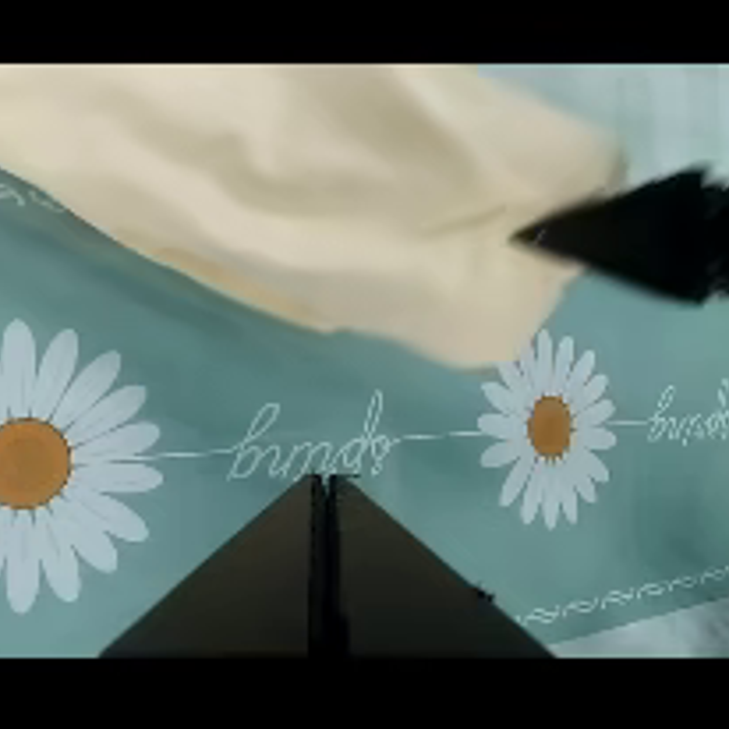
How far away from the viewer does pixel (705,320) sit?
Answer: 24.5 in
Now determine: pixel (182,398) or pixel (589,433), which is farther from the camera?
Answer: pixel (589,433)
please estimate depth for pixel (723,419)
Answer: 24.8 in
Pixel (1,256): less than 20 in from camera?
Answer: yes
Pixel (684,359) or pixel (100,518): which one is farther away from the camera?
Answer: pixel (684,359)
